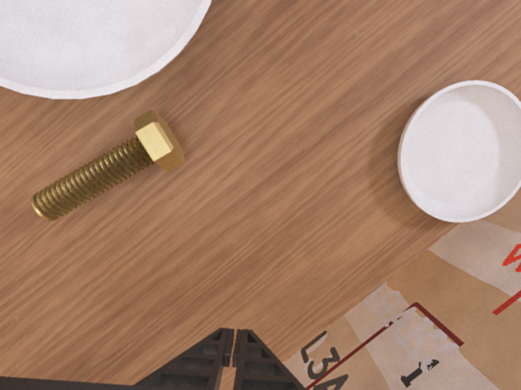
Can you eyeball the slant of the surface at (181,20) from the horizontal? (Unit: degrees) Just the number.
50

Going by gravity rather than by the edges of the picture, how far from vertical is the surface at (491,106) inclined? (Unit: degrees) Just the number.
56

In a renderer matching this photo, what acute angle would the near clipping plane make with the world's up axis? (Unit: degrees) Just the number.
78

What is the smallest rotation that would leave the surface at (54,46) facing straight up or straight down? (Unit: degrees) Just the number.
30

